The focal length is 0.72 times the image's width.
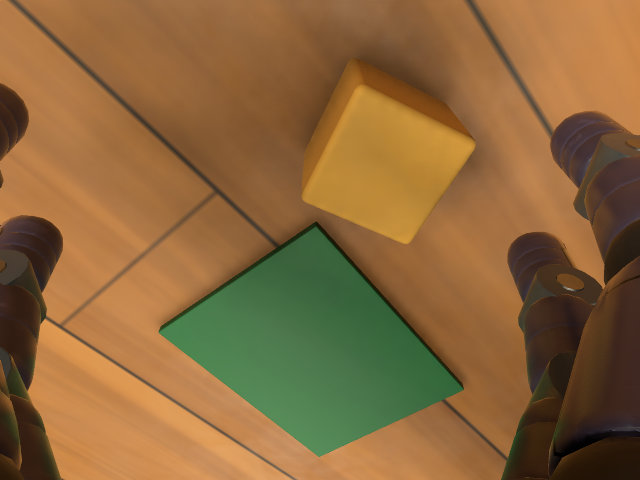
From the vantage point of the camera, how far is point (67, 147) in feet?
0.730

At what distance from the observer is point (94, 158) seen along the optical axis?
22.5cm

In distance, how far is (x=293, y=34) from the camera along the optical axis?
196mm

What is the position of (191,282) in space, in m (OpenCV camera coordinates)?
(-0.073, 0.024, 0.265)

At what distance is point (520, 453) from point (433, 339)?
192 mm

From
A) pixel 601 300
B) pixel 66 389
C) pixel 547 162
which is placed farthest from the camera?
pixel 66 389

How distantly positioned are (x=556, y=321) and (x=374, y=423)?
0.222 m

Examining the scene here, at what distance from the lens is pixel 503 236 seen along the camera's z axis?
0.248m

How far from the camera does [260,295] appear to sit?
26.2 centimetres

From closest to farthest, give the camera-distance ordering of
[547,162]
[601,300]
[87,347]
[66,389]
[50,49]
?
1. [601,300]
2. [50,49]
3. [547,162]
4. [87,347]
5. [66,389]

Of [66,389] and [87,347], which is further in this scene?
[66,389]

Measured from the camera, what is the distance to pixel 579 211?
0.411 feet

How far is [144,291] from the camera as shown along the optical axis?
0.881ft

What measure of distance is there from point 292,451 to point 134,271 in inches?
7.27

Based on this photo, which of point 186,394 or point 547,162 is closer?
point 547,162

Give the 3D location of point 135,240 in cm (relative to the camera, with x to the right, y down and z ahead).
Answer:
(-9.9, 0.0, 25.0)

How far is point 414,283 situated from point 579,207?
0.144 metres

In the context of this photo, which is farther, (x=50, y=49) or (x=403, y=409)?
(x=403, y=409)

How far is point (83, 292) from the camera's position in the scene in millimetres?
269

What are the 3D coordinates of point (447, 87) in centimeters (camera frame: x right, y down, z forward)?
(5.6, -6.7, 20.7)

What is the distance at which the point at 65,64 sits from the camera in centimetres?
20.2

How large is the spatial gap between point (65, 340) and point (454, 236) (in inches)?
9.49

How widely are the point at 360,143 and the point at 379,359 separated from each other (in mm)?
163
